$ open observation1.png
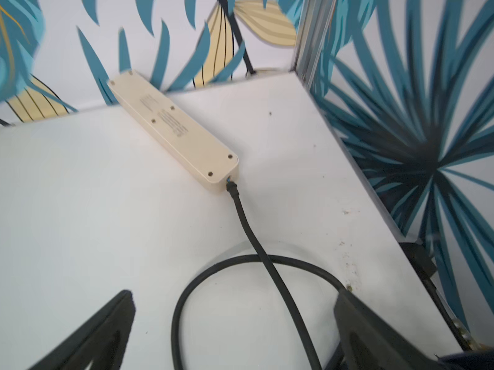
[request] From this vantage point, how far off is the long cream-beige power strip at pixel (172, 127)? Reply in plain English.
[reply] Its depth is about 0.269 metres.
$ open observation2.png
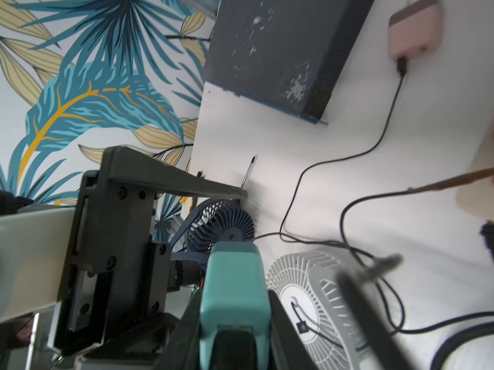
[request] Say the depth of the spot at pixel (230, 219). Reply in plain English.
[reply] Maybe 0.385 metres.
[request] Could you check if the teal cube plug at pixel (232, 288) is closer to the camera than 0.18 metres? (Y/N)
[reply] Y
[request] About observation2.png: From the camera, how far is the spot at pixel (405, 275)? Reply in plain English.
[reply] 0.236 metres.
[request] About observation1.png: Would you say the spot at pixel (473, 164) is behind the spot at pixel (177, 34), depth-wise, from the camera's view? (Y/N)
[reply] N
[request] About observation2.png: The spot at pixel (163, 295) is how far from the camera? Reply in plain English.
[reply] The camera is 0.162 metres from the spot at pixel (163, 295).
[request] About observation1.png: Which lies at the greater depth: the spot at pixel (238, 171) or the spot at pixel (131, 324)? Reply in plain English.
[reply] the spot at pixel (238, 171)
